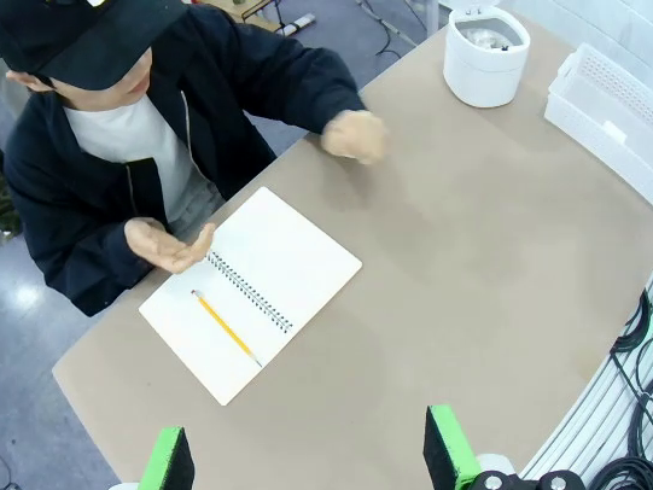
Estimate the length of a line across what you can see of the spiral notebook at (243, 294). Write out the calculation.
True span ≈ 28.0 cm
Edges: (180, 359), (313, 224)
Span in the image = √((313 − 180)² + (359 − 224)²) = 190 px
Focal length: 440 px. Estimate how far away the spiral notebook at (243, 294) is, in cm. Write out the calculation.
Depth = focal length × true span ÷ span in the image = 440 × 28.0 ÷ 190 = 64.8 cm
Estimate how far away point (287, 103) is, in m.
0.670
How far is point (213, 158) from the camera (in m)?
0.709
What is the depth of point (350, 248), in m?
0.625
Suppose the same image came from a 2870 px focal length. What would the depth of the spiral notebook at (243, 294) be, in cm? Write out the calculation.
Depth = focal length × true span ÷ span in the image = 2870 × 28.0 ÷ 190 = 422.9 cm
